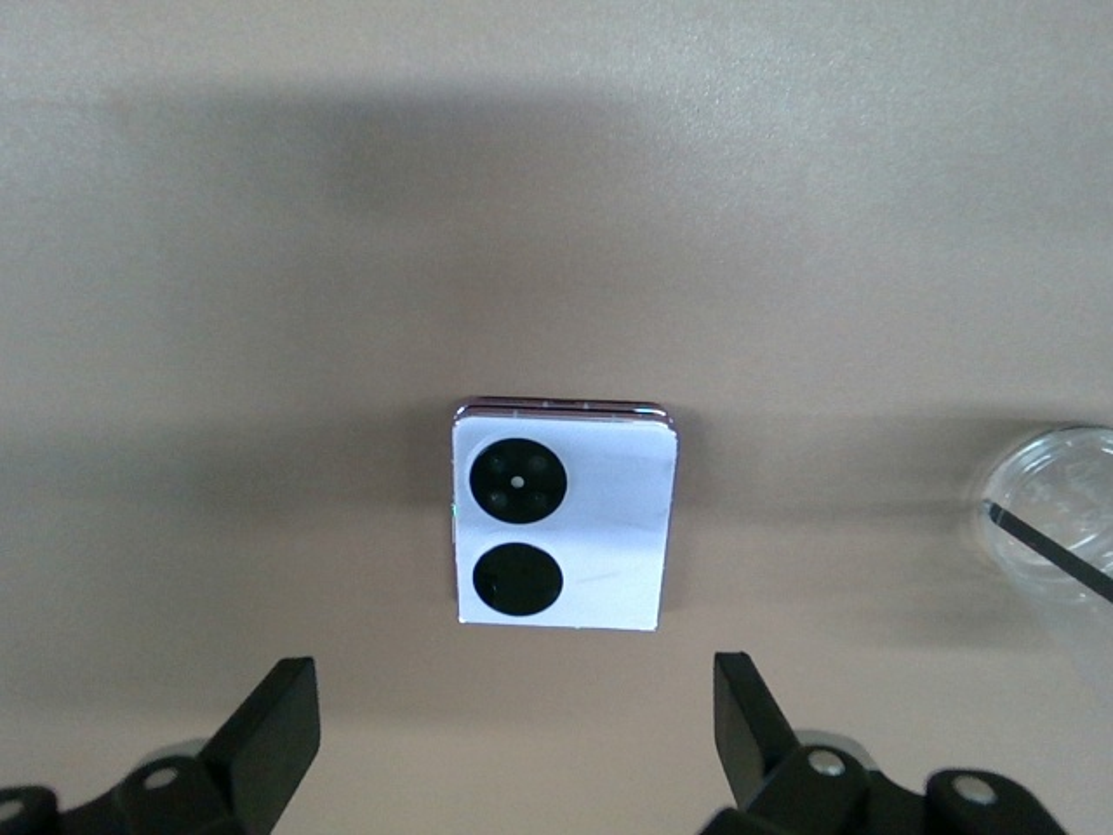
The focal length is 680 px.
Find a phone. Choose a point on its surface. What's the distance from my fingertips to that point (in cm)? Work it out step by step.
Where the fingertips would meet: pixel (516, 665), depth ≈ 16.4 cm
Phone: pixel (562, 482), depth ≈ 22.8 cm
Ahead = object depth - fingertip depth = 22.8 - 16.4 = 6.4 cm
Right of the fingertips ≈ 1.1 cm
Down from the fingertips ≈ -3.9 cm
Straight-line distance = √(ahead² + right² + down²) = √(6.4² + 1.1² + (-3.9)²) = 7.6 cm
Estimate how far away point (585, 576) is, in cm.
24.3
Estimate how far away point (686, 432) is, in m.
0.232
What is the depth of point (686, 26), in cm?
18.3
